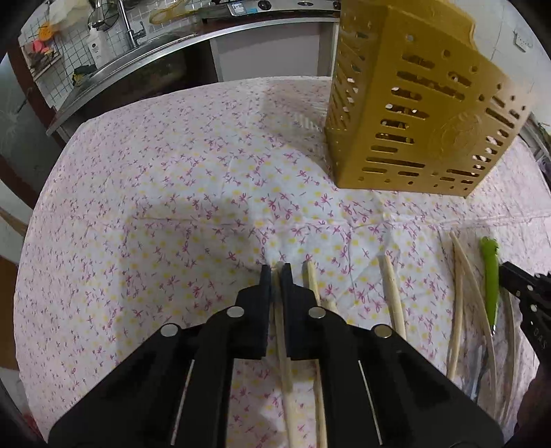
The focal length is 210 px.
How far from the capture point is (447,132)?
94mm

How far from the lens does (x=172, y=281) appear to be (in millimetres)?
122

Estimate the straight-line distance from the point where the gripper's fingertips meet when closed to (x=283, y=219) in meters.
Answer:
0.04

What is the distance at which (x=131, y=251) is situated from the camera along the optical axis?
0.432 feet

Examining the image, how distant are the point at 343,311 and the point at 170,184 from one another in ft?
0.51

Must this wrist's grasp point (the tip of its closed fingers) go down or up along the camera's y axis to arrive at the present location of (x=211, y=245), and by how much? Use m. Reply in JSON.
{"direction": "up", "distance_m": 0.018}

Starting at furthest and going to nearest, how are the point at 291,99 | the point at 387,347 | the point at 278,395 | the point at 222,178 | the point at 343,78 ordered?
1. the point at 291,99
2. the point at 222,178
3. the point at 343,78
4. the point at 278,395
5. the point at 387,347

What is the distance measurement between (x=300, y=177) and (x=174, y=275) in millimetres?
112

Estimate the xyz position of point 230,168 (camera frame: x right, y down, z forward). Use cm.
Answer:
(-3.5, -4.1, 16.1)

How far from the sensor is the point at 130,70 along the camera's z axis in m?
0.40

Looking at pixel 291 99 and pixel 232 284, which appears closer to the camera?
pixel 232 284

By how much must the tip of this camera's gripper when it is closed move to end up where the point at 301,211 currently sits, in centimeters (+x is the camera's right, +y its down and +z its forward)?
(1.8, -4.0, 1.1)

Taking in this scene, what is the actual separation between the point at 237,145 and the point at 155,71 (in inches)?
26.66

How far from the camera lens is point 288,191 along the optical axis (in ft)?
0.49

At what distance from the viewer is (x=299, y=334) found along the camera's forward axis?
7.2 cm

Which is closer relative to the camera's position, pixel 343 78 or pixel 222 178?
pixel 343 78

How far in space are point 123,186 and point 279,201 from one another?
0.15 meters

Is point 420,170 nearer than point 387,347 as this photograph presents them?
No

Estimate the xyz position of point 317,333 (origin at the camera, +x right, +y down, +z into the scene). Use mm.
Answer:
(16, 43, 72)

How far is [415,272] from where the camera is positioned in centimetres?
12.0

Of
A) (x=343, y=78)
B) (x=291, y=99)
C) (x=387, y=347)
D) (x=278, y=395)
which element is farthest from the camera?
(x=291, y=99)

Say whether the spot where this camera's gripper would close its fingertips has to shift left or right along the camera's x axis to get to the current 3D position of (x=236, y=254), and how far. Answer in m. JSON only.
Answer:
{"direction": "left", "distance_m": 0.024}

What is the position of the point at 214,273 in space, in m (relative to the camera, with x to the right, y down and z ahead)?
(-0.038, 0.033, 0.125)

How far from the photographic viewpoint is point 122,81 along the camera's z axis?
0.45 m

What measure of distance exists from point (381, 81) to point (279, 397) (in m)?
0.17

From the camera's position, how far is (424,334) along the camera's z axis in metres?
0.10

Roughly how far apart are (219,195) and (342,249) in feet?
0.30
